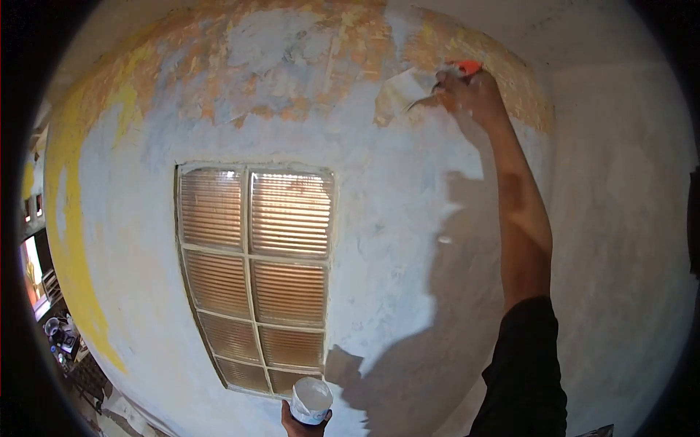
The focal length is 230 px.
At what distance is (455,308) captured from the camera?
20.82 inches

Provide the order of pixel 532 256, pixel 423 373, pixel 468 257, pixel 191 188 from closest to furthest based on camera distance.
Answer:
1. pixel 532 256
2. pixel 191 188
3. pixel 468 257
4. pixel 423 373

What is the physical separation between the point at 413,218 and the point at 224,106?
453 mm

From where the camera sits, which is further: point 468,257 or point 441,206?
point 468,257

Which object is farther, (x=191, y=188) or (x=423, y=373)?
(x=423, y=373)

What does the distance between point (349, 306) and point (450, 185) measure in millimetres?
345

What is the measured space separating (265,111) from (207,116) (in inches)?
5.08

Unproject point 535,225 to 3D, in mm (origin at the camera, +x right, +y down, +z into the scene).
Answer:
(220, 6, 222)

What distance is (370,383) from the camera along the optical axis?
1.807 ft

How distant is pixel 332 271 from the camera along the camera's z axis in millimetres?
456

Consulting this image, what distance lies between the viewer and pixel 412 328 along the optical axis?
52.1 cm

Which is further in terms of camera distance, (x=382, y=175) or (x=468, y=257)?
(x=468, y=257)

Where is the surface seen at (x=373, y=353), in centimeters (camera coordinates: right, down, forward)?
(3.0, 35.4, 52.0)

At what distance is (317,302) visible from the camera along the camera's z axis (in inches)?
19.30

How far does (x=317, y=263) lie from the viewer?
469mm

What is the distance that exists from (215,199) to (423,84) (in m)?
0.460

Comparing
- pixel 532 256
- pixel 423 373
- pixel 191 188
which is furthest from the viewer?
pixel 423 373

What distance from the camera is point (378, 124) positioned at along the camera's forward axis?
1.301 feet

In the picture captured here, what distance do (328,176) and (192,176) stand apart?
304 millimetres

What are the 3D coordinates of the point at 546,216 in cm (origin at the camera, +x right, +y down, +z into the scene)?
(24.6, -0.4, 22.5)

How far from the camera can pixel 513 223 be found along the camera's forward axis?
24.6 cm

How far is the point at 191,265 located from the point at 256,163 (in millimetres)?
315

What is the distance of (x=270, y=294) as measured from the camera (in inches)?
18.77
